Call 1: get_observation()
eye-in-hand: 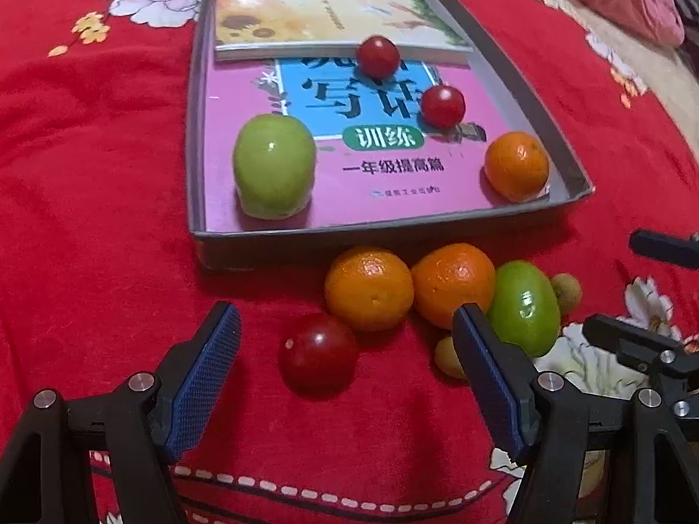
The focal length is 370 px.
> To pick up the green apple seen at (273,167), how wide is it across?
1.4 inches
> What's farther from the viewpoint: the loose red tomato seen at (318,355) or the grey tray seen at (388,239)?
The grey tray
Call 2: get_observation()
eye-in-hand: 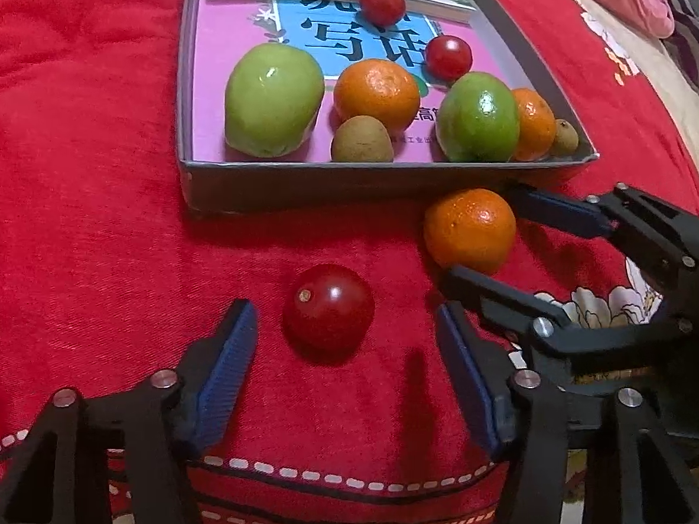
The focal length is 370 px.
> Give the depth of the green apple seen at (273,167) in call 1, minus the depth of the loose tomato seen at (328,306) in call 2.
1.1 inches
